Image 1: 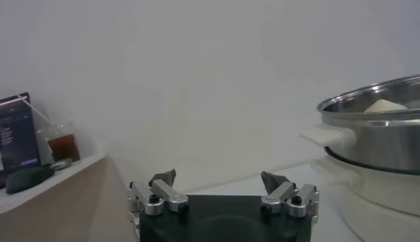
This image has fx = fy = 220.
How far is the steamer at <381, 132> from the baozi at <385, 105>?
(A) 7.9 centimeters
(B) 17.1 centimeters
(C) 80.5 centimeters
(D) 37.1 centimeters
(B) 17.1 centimeters
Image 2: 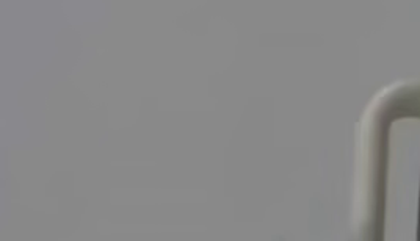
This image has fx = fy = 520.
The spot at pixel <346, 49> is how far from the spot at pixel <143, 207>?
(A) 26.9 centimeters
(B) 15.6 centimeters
(A) 26.9 centimeters
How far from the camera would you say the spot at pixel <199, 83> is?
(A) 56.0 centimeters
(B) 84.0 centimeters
(A) 56.0 centimeters
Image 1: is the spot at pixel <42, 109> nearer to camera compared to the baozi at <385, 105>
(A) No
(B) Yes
(A) No
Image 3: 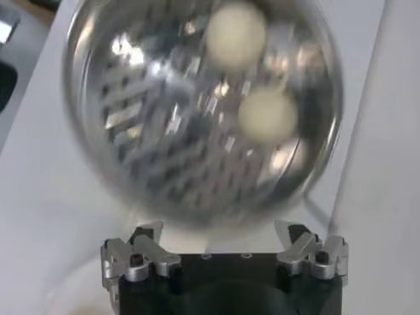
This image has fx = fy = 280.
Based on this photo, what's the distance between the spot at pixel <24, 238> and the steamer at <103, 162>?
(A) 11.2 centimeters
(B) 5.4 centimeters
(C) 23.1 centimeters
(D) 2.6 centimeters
(C) 23.1 centimeters
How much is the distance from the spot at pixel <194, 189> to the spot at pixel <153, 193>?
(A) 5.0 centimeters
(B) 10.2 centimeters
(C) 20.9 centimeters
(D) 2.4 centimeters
(A) 5.0 centimeters
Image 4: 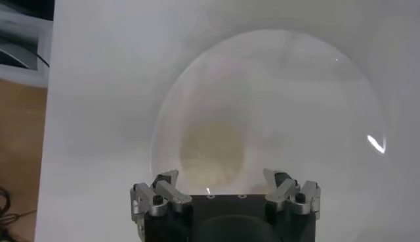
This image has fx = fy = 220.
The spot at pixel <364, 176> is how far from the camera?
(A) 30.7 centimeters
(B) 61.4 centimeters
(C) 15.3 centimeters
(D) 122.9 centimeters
(A) 30.7 centimeters
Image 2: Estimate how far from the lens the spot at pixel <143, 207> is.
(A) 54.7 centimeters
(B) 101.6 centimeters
(A) 54.7 centimeters
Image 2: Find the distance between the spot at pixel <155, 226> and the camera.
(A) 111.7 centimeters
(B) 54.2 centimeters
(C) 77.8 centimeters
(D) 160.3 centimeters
(B) 54.2 centimeters
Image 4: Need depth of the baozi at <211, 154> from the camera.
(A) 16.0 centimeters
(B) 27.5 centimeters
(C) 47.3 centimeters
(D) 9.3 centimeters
(B) 27.5 centimeters
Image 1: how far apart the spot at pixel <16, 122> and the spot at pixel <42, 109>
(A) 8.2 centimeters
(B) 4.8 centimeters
(A) 8.2 centimeters
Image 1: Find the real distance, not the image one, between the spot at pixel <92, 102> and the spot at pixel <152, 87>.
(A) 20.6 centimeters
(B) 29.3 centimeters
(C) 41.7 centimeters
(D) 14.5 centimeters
(A) 20.6 centimeters
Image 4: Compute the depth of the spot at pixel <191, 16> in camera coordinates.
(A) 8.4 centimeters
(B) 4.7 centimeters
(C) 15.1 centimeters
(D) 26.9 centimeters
(D) 26.9 centimeters
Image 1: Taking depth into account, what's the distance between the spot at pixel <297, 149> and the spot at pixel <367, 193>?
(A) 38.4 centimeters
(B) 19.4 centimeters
(A) 38.4 centimeters
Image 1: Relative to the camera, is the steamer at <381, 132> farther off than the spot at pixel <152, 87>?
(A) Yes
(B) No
(B) No
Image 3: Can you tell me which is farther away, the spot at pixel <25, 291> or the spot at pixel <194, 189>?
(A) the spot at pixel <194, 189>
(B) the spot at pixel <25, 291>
(B) the spot at pixel <25, 291>
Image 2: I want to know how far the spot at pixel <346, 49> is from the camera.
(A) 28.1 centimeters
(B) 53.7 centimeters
(B) 53.7 centimeters
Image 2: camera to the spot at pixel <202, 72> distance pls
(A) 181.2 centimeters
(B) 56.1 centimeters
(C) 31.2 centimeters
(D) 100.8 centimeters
(B) 56.1 centimeters
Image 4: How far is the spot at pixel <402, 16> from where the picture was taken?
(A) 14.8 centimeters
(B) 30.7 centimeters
(B) 30.7 centimeters
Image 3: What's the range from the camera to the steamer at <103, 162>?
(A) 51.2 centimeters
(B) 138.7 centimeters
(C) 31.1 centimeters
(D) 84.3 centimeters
(C) 31.1 centimeters
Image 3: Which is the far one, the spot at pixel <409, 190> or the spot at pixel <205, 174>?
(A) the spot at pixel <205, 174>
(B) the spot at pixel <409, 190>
(B) the spot at pixel <409, 190>
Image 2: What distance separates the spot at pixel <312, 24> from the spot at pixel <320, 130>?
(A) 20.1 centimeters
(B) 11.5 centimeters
(B) 11.5 centimeters
